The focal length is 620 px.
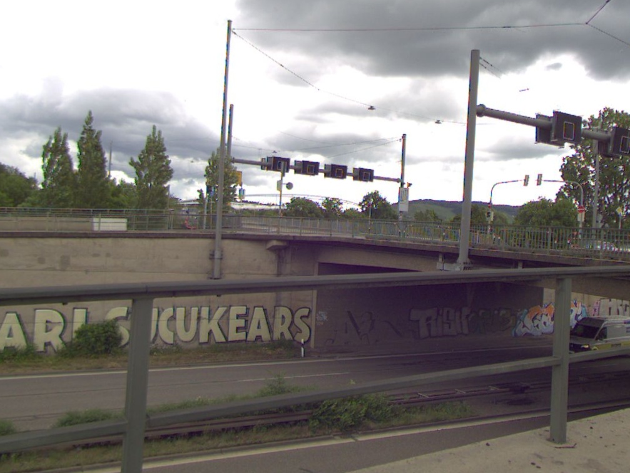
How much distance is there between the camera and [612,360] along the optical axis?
37489 millimetres

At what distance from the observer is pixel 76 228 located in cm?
3171

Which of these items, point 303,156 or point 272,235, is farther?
point 303,156

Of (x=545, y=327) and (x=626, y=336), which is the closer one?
(x=626, y=336)

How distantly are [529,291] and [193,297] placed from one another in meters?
27.8

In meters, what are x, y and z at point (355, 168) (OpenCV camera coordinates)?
(4.10, -6.54, 61.34)

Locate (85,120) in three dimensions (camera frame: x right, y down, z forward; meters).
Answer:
(-17.95, -8.70, 48.26)

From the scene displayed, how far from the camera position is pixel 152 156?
44.5 meters

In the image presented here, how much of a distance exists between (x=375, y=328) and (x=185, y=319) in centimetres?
1298

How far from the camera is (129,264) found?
109 feet

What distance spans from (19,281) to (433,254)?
2030 centimetres

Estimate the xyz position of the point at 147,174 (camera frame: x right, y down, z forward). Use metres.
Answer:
(-12.01, -4.31, 44.39)

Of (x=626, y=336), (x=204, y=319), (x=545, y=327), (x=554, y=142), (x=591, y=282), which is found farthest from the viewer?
(x=545, y=327)

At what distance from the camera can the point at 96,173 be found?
159 ft

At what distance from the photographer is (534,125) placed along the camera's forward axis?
2767cm

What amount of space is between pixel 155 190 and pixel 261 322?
13.6 meters

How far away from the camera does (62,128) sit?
41799 millimetres

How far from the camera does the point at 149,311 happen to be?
111ft

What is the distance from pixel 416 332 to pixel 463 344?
3.38m

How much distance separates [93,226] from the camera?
32194mm

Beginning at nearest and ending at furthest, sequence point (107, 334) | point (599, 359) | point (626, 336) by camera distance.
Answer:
1. point (107, 334)
2. point (599, 359)
3. point (626, 336)

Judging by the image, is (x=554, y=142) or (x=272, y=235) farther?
(x=272, y=235)

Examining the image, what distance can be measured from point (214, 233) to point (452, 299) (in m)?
18.8
